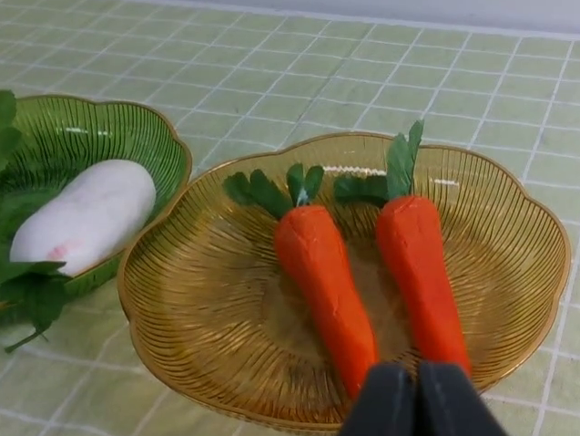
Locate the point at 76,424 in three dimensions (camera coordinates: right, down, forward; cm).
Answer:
(-10.8, 10.6, 44.3)

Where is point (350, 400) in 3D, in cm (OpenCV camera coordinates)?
(3.1, 9.4, 42.3)

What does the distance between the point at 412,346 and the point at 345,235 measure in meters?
0.107

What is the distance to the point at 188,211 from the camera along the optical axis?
532 mm

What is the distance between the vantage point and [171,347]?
0.458 m

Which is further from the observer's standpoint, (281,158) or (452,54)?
(452,54)

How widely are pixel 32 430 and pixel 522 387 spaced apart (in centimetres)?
25.4

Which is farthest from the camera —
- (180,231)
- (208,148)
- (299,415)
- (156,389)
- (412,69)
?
(412,69)

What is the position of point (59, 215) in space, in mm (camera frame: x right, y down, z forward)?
(-132, -1, 497)

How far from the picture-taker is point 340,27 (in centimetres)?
81.8

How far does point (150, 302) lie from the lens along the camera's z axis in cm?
48.1

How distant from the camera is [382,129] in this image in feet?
2.139

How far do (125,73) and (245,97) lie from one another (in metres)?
0.133

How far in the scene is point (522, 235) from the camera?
0.489 meters

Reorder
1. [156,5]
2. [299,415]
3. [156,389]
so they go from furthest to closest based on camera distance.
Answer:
1. [156,5]
2. [156,389]
3. [299,415]

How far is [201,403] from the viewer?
1.323 feet

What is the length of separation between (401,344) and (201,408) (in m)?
0.112

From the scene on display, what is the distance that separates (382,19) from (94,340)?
1.553ft

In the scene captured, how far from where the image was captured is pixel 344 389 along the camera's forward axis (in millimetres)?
431

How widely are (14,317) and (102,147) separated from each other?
17.2 centimetres

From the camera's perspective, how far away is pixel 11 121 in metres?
0.628

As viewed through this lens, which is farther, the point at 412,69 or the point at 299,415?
the point at 412,69

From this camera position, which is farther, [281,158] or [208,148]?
[208,148]
